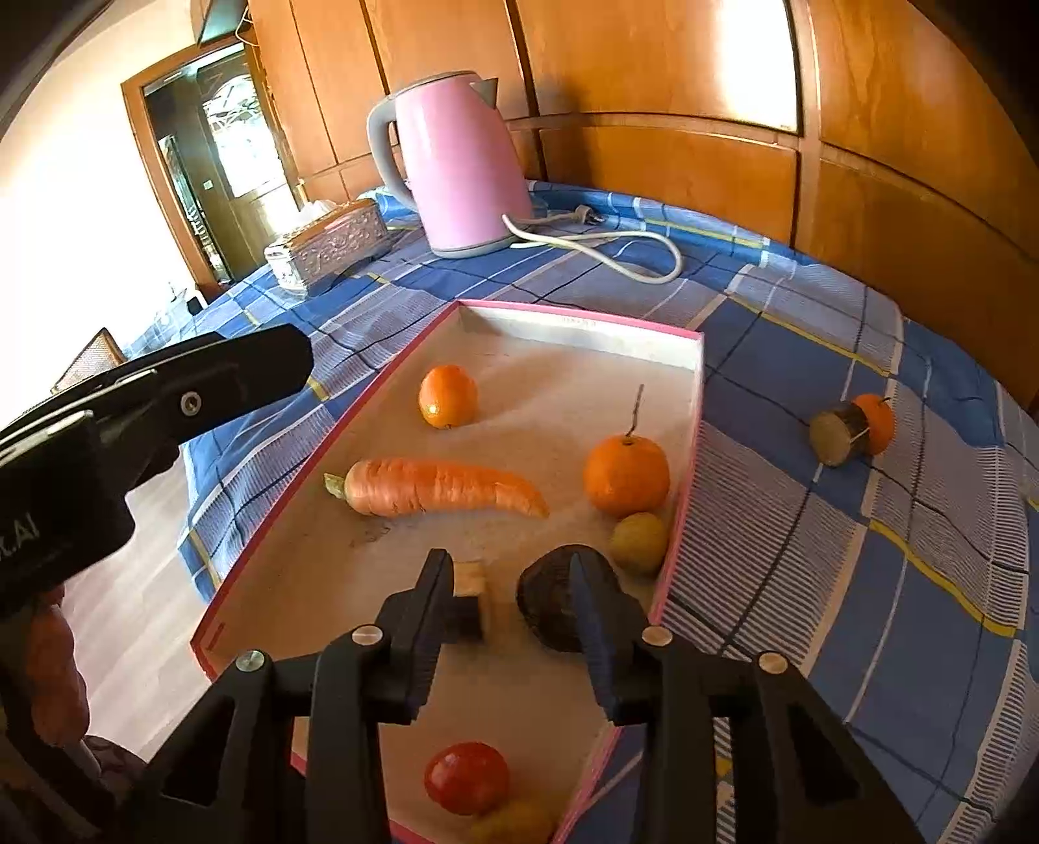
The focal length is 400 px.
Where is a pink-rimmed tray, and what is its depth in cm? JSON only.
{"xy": [557, 376], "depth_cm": 26.3}
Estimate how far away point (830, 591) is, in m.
0.14
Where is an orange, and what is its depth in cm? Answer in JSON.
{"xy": [449, 391], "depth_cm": 22.6}
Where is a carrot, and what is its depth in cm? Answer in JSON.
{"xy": [398, 485], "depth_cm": 18.7}
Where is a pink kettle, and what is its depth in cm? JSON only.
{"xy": [467, 180], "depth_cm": 38.2}
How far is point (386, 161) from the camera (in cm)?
42.1
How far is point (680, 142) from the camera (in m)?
0.34
